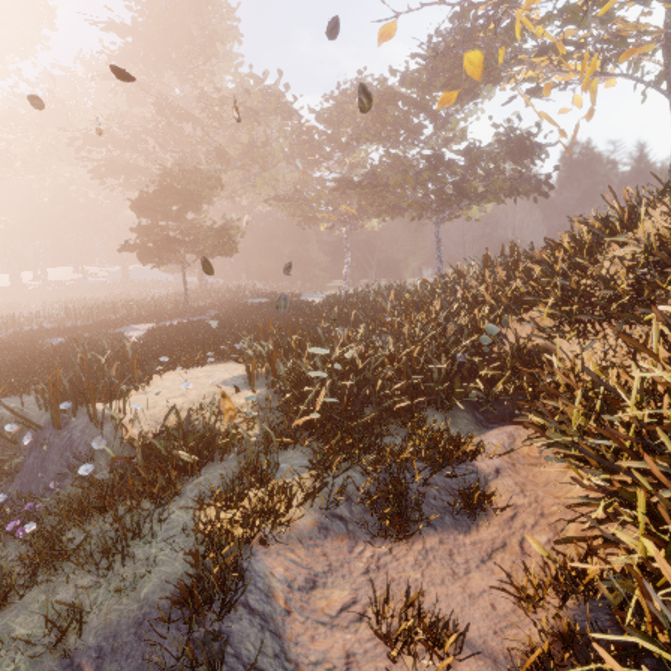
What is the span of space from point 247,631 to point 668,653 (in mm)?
3659

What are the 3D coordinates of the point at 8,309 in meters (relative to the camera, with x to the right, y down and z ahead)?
(-33.56, -2.74, 46.31)

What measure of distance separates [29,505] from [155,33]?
43.3m

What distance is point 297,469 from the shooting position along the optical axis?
8364 millimetres

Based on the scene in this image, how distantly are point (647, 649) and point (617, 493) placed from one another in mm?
1780

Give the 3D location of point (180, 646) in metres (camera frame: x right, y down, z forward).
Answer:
(-1.54, 3.03, 4.79)

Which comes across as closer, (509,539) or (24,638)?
(24,638)

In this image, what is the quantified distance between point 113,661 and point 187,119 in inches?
1429

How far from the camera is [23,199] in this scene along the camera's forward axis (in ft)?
217

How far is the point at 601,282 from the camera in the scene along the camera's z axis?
10596 millimetres

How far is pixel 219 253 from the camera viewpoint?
27428mm

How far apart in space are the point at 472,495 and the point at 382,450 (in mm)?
1566

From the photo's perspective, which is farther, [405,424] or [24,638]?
[405,424]

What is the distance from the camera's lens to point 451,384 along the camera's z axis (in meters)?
10.9

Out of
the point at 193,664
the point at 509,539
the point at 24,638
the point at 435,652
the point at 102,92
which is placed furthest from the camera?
the point at 102,92

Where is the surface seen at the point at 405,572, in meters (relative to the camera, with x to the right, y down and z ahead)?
(0.87, 3.06, 6.55)

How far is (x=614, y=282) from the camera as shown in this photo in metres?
10.6

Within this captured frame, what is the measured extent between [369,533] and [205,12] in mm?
42741

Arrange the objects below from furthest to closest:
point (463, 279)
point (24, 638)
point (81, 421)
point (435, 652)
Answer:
point (463, 279) → point (81, 421) → point (24, 638) → point (435, 652)

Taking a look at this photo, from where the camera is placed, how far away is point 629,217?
12.2 metres

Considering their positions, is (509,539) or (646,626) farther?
(509,539)

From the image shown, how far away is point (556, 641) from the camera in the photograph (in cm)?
495

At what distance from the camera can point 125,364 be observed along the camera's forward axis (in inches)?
512
